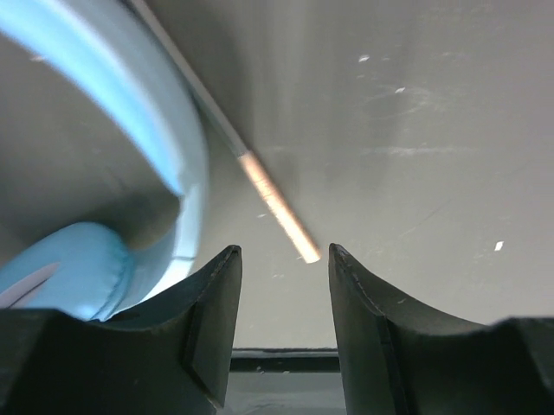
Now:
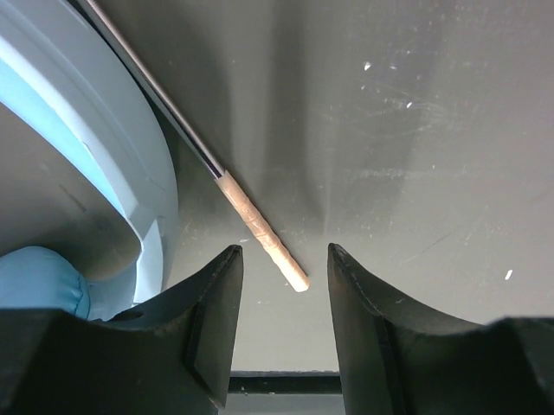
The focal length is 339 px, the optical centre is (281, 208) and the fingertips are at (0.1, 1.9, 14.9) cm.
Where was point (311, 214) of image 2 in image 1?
[322, 188]
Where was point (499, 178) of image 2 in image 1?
[483, 154]
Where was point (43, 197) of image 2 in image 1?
[93, 177]
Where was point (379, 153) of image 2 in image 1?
[378, 133]
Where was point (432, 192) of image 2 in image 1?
[425, 167]
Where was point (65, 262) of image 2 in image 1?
[112, 234]
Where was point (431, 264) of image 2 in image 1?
[428, 237]
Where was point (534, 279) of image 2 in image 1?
[523, 251]
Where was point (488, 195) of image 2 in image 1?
[475, 170]
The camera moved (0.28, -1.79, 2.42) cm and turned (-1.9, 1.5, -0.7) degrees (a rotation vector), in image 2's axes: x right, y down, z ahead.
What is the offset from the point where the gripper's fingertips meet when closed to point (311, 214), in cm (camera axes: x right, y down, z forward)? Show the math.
Match in image 1: (322, 188)
Lens distortion: small
Corrected for the turn = (322, 188) rotated by (1.9, -1.5, 0.7) degrees = (313, 177)
Disparity in y = 177 − 214 = -37 px
Pixels from centre = 177 − 208 = -31 px
Depth = (focal length × move down − pixels from centre × move ahead) ÷ disparity = (339 × (-1.79) − (-31) × 2.42) ÷ (-37) = (-606.81 − (-75.02)) ÷ (-37) = -531.79 ÷ (-37) = 14.4 cm
Right of the camera = (x − centre x) × depth ÷ focal length = (311 − 281) × 14.4 ÷ 339 = 1.3 cm
Down from the camera = (y − centre y) × depth ÷ focal length = (214 − 208) × 14.4 ÷ 339 = 0.3 cm
Offset = (right, down, depth) − fingertips = (1.3, 0.3, 14.4) − (0.1, 1.9, 14.9) = (1.2, -1.6, -0.5) cm
Is that point where the fingertips would close? maybe
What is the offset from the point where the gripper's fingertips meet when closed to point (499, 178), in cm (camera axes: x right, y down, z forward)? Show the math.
Match in image 1: (483, 154)
Lens distortion: small
Corrected for the turn = (483, 154) rotated by (1.9, -1.5, 0.7) degrees = (473, 146)
Disparity in y = 146 − 178 = -32 px
Pixels from centre = 146 − 208 = -62 px
Depth = (focal length × move down − pixels from centre × move ahead) ÷ disparity = (339 × (-1.79) − (-62) × 2.42) ÷ (-32) = (-606.81 − (-150.04)) ÷ (-32) = -456.77 ÷ (-32) = 14.3 cm
Right of the camera = (x − centre x) × depth ÷ focal length = (499 − 281) × 14.3 ÷ 339 = 9.2 cm
Down from the camera = (y − centre y) × depth ÷ focal length = (178 − 208) × 14.3 ÷ 339 = -1.3 cm
Offset = (right, down, depth) − fingertips = (9.2, -1.3, 14.3) − (0.1, 1.9, 14.9) = (9.1, -3.2, -0.6) cm
Is that point where the fingertips would close? no
